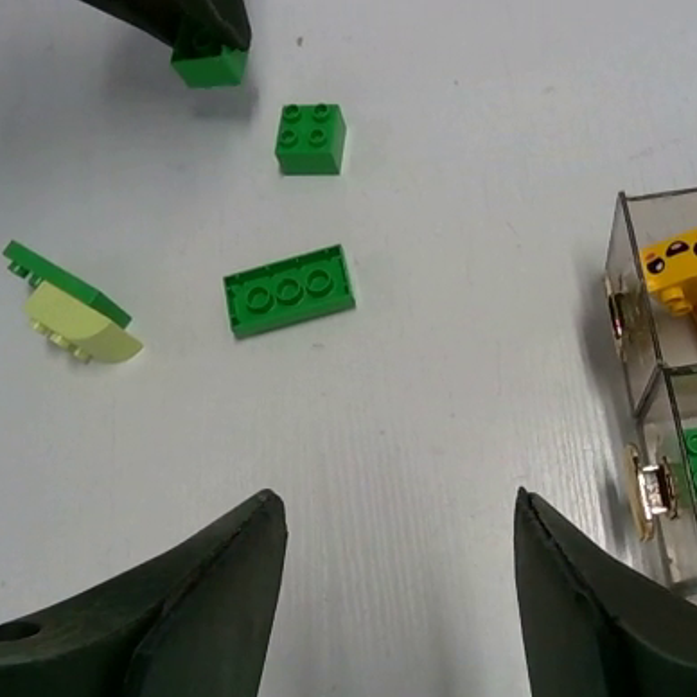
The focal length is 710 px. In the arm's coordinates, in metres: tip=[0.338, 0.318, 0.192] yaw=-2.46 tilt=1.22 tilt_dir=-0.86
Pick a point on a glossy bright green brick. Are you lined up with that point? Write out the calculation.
Glossy bright green brick: at (286, 293)
Where the gripper would land if lowered vertically: (451, 596)
Gap right in the image ≈ -0.083 m
Gap up in the image ≈ 0.151 m
Image right, in the arm's axes = (cos(yaw), sin(yaw)) = (cos(-2.46), sin(-2.46)) = (-0.777, -0.630)
Image up, in the arm's axes = (-sin(yaw), cos(yaw)) = (0.630, -0.777)
Move = gap right · image right + gap up · image up = -0.083 · (-0.777, -0.630) + 0.151 · (0.630, -0.777) = (0.160, -0.065) m
Goal = tip + move = (0.338, 0.318) + (0.160, -0.065) = (0.498, 0.253) m
Distance to move = √(0.160² + (-0.065)²) = 0.173 m
Lined up (within 0.02 m)? 0.173 ≥ 0.02, so no
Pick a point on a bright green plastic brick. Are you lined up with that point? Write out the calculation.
Bright green plastic brick: at (313, 132)
Where the gripper would land if lowered vertically: (451, 596)
Gap right in the image ≈ -0.069 m
Gap up in the image ≈ 0.237 m
Image right, in the arm's axes = (cos(yaw), sin(yaw)) = (cos(-2.46), sin(-2.46)) = (-0.777, -0.630)
Image up, in the arm's axes = (-sin(yaw), cos(yaw)) = (0.630, -0.777)
Move = gap right · image right + gap up · image up = -0.069 · (-0.777, -0.630) + 0.237 · (0.630, -0.777) = (0.203, -0.141) m
Goal = tip + move = (0.338, 0.318) + (0.203, -0.141) = (0.541, 0.177) m
Distance to move = √(0.203² + (-0.141)²) = 0.247 m
Lined up (within 0.02 m)? 0.247 ≥ 0.02, so no
